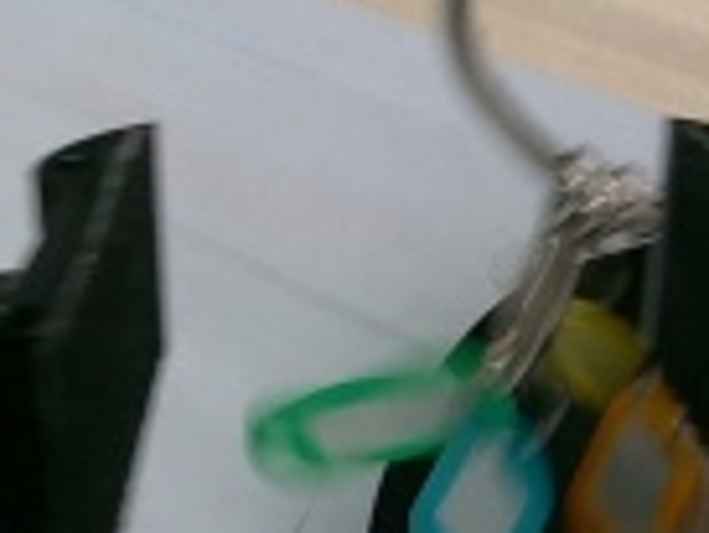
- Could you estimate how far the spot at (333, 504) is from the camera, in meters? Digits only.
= 0.260
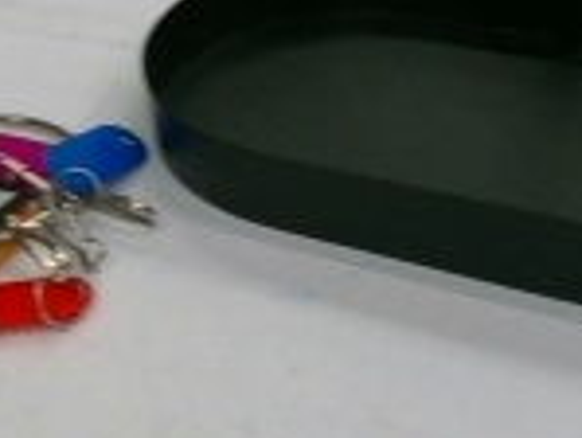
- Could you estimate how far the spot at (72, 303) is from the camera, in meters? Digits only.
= 0.251
